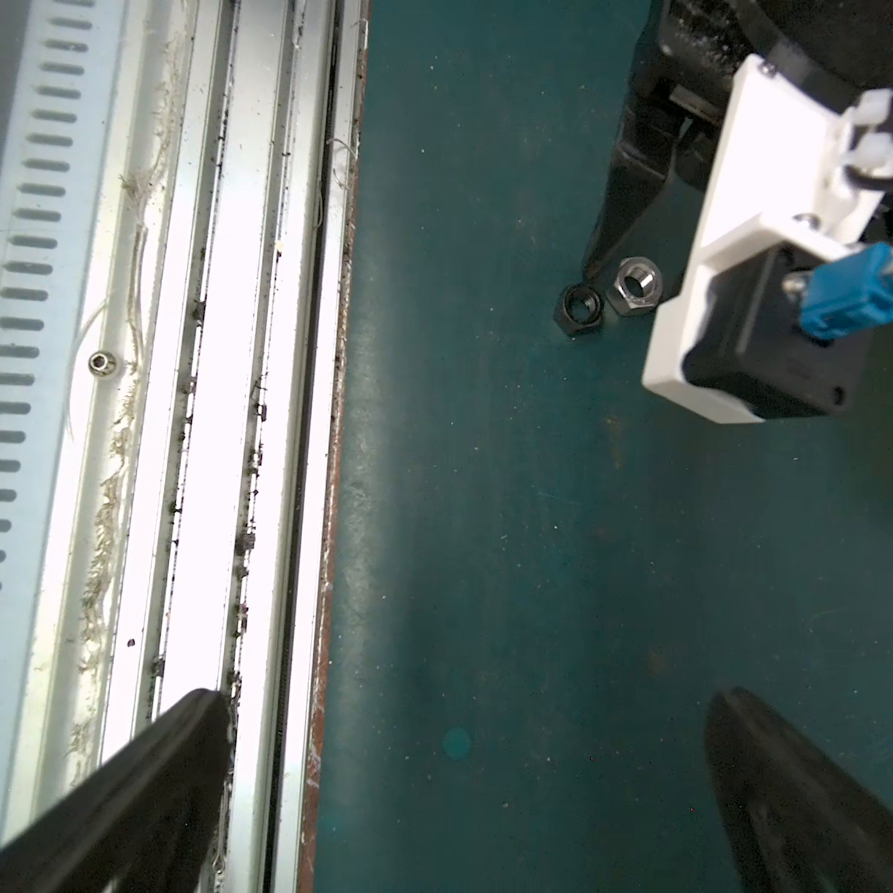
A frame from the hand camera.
sideways + vertical offset from gripper axis to the silver nut seen at (635, 292) -> Approximately 87 millimetres to the right and 34 millimetres up.
Where does the black nut seen at (580, 305) sit laterally compared with the fingertips? -> My estimate is 58 millimetres to the right.
How much more must the gripper move forward for its fingers to be level with the silver nut seen at (635, 292)? -> Around 199 millimetres forward.
To have my jaws aim straight at the black nut seen at (580, 305), which way in my camera view: up or down? -> Looks like up.
